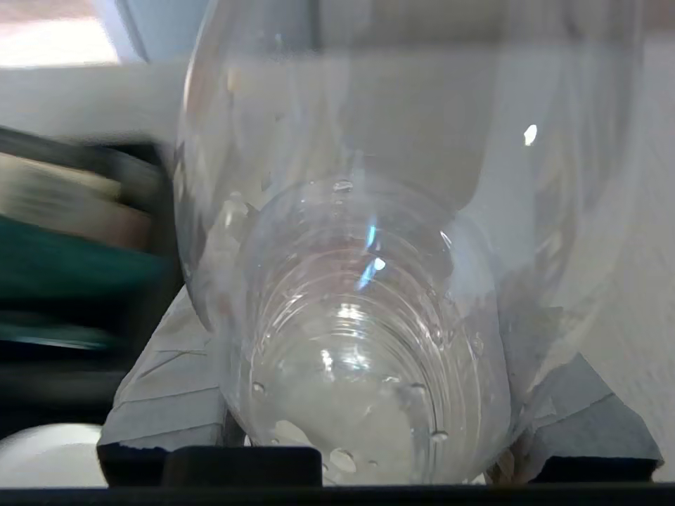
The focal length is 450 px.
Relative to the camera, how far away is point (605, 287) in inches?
11.08

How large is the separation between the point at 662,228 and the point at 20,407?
391mm

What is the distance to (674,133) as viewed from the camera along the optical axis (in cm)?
33.5

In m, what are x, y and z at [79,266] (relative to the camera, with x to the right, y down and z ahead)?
(-0.110, 0.006, 0.187)

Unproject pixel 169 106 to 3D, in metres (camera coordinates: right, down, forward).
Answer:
(-0.133, -0.115, 0.349)

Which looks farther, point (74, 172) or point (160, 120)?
point (160, 120)

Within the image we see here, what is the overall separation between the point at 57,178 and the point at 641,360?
1.029 ft

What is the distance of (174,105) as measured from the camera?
0.351 metres

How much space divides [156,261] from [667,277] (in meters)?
0.291

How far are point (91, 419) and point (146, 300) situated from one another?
0.084m

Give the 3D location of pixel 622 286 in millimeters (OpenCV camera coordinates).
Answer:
(170, 20, 281)

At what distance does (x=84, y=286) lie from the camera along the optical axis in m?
0.193

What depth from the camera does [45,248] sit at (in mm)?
178

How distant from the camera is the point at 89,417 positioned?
23.5 cm

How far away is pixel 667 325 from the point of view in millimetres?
267

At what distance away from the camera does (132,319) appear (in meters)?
0.203

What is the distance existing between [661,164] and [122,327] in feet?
1.164

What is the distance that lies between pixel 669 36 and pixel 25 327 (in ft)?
1.692

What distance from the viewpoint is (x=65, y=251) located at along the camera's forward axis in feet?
0.594
